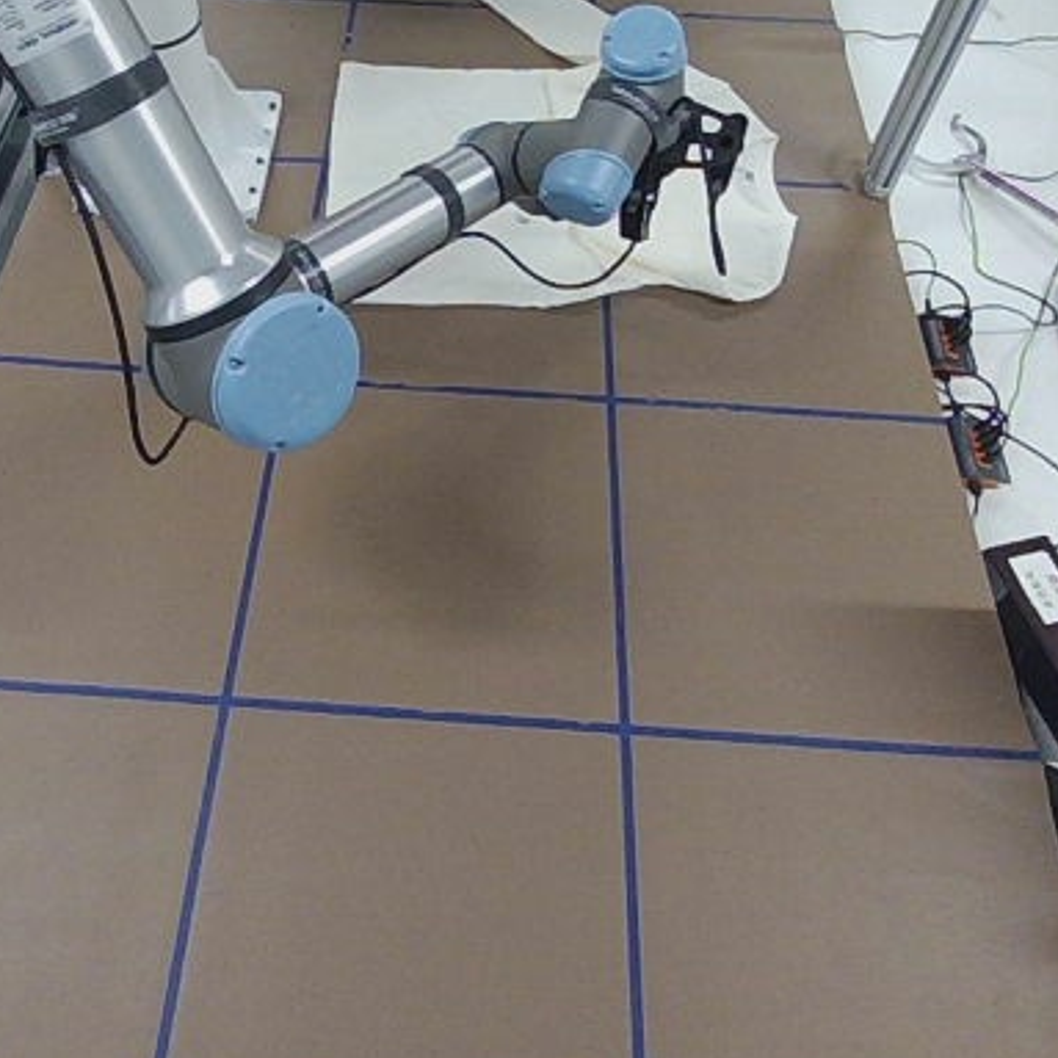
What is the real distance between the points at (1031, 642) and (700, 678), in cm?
37.8
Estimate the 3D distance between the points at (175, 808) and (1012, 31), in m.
1.919
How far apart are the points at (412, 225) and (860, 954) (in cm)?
76.1
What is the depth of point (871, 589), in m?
1.096
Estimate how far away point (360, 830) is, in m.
0.955
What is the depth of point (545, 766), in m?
0.988
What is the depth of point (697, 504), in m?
1.157
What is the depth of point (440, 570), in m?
1.109
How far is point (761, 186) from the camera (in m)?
1.454
